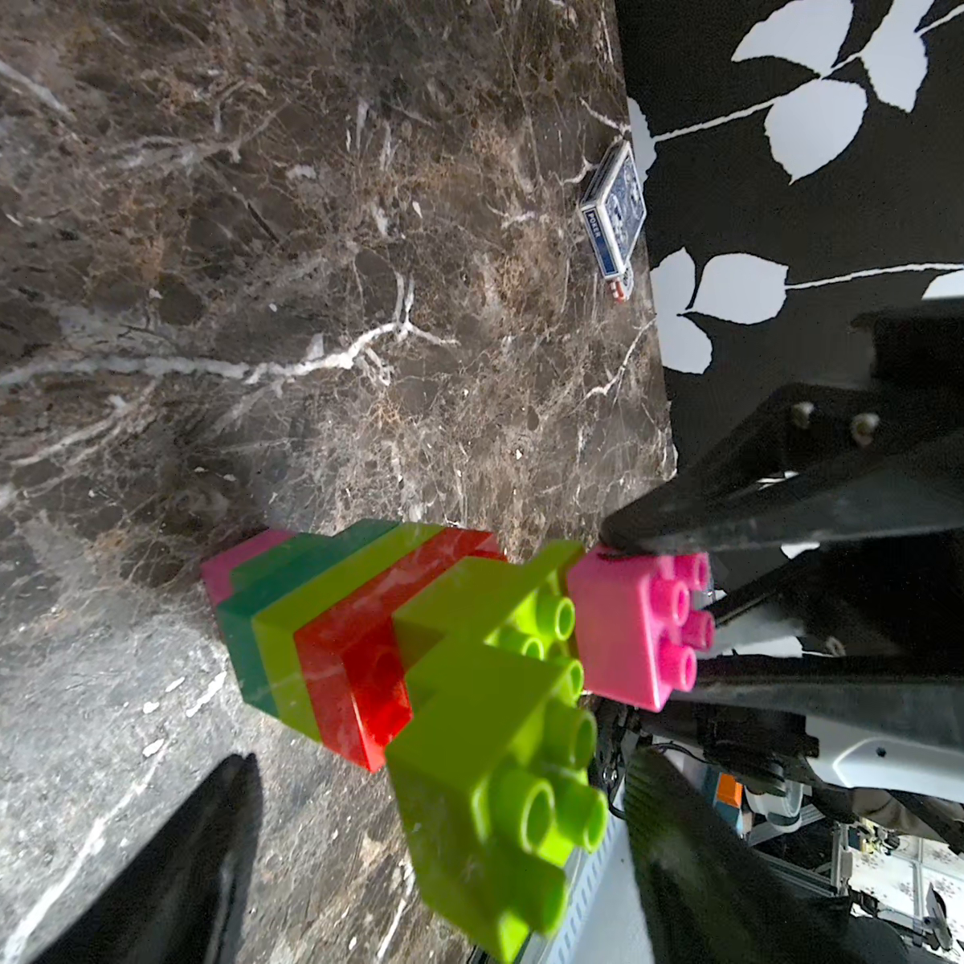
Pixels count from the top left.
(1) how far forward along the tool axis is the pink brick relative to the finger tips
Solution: 32 mm.
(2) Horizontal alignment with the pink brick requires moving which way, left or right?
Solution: Right, that's it.
